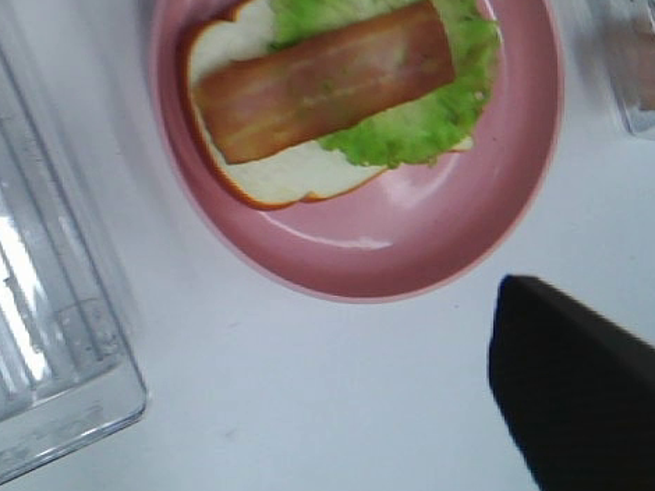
[INFO] distance, fingertips to the bacon at pixel 303,92 (metres): 0.204
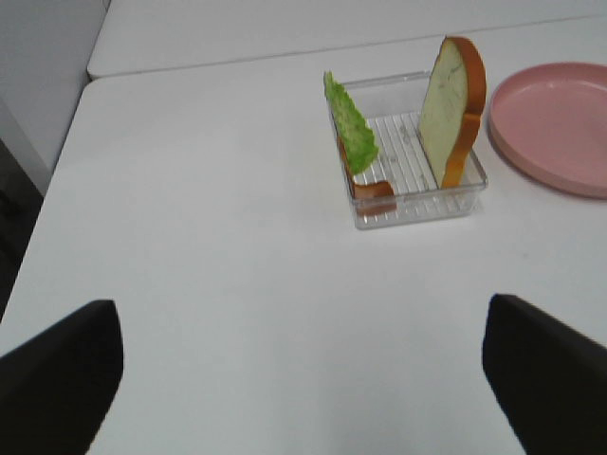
[INFO] distance, fingertips to the slice at pixel 453,103 (metres): 0.389
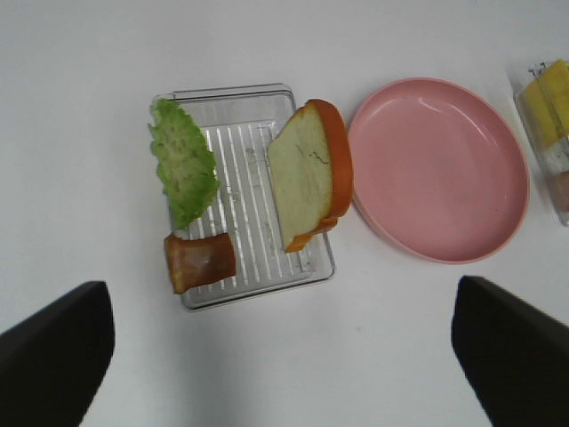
[INFO] distance, fingertips to the plate at pixel 441,184 (metres): 0.409
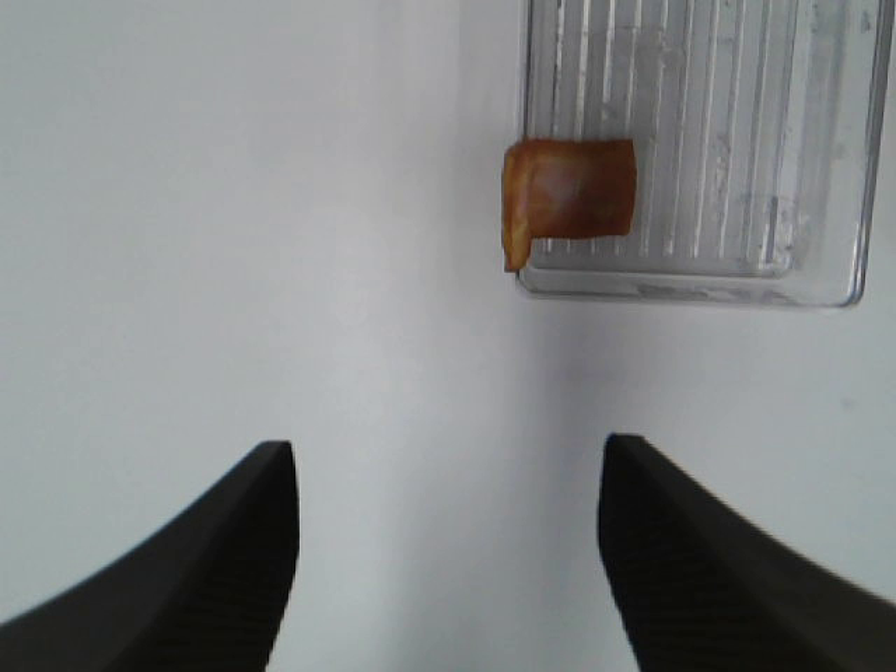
[INFO] distance, fingertips to the slice (metres): 0.214
